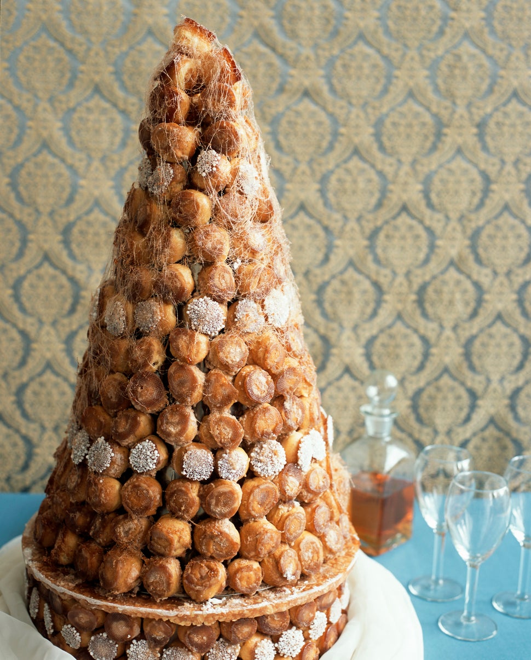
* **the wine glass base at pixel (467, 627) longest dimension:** 6.8 cm
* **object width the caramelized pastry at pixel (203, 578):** 4.1 cm
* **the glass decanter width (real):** 8.4 cm
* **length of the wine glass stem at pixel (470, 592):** 6.8 cm
